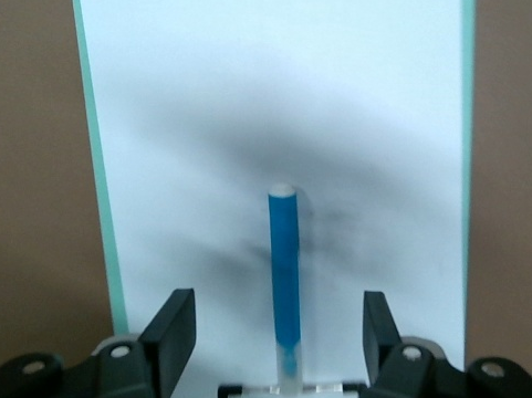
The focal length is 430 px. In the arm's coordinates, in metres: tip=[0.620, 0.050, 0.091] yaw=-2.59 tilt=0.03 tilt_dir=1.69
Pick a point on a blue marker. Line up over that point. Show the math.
Blue marker: at (283, 274)
Spot straight below the gripper: (291, 240)
Error right in the image ~ -0.005 m
Error up in the image ~ -0.022 m
Image right, in the arm's axes = (cos(yaw), sin(yaw)) = (cos(-2.59), sin(-2.59)) = (-0.852, -0.524)
Image up, in the arm's axes = (-sin(yaw), cos(yaw)) = (0.524, -0.852)
Move = error right * image right + error up * image up = -0.005 * (-0.852, -0.524) + (-0.022) * (0.524, -0.852) = (-0.007, 0.021) m
Goal = tip + move = (0.620, 0.050) + (-0.007, 0.021) = (0.613, 0.071) m
Distance to move = sqrt((-0.007)**2 + 0.021**2) = 0.022 m
Lined up before the move (within 0.02 m)? 0.022 >= 0.02, so no
